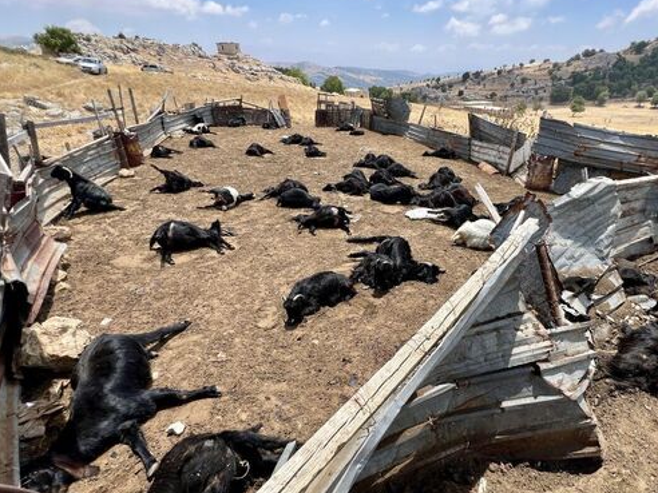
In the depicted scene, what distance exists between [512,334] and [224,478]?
2895mm

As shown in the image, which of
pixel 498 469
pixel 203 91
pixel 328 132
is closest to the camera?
pixel 498 469

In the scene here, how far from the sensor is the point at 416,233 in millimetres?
9419

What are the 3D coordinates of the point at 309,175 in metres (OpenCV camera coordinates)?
(-0.63, -2.31, 14.08)

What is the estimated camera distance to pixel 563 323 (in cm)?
499

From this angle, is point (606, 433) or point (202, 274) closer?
point (606, 433)

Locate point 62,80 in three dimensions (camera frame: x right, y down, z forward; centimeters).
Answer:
(-2088, -1299, 3408)

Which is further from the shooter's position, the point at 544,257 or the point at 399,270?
the point at 399,270

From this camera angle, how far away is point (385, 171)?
43.2 ft

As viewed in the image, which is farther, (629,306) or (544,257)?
(629,306)

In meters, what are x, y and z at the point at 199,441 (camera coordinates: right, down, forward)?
(-1.06, 1.61, 3.58)

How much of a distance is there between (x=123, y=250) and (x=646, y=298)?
9127 mm

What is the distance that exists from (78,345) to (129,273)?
7.88ft

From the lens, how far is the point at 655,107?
73.8 metres

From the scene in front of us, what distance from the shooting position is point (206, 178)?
43.6 feet

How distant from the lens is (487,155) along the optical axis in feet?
52.6

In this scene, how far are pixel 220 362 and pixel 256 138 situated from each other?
1688 centimetres

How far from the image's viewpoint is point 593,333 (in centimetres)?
616

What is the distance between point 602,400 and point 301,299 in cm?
395

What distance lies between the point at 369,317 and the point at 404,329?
0.53 meters

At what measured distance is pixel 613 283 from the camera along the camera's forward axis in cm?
680

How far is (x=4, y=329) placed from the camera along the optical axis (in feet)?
15.4

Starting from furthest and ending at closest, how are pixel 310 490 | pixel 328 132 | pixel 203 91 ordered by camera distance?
pixel 203 91 → pixel 328 132 → pixel 310 490
